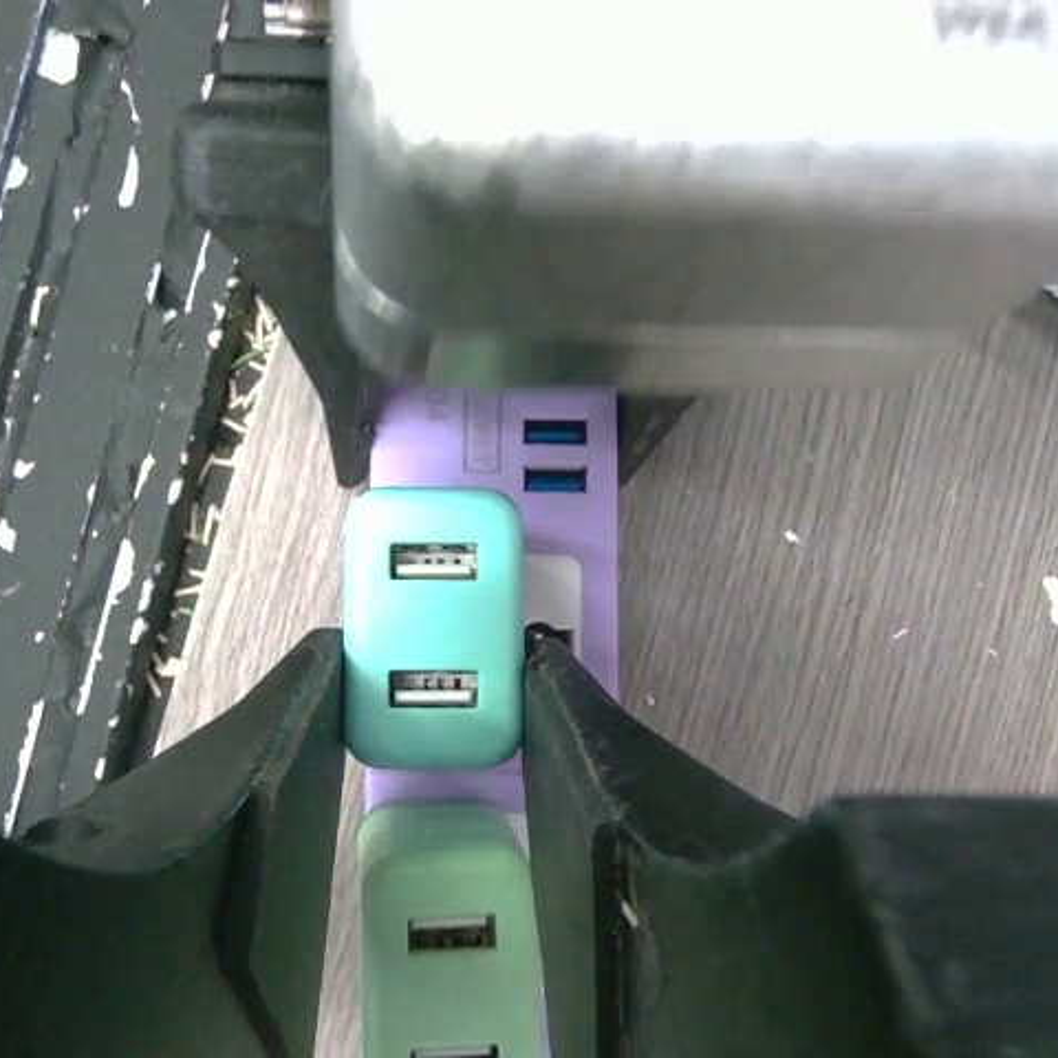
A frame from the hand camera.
How long is the plug seen at (430, 538) physically, in cm? Round it. 4 centimeters end to end.
5 centimeters: is the plug seen at (430, 538) wider than that? (yes/no) No.
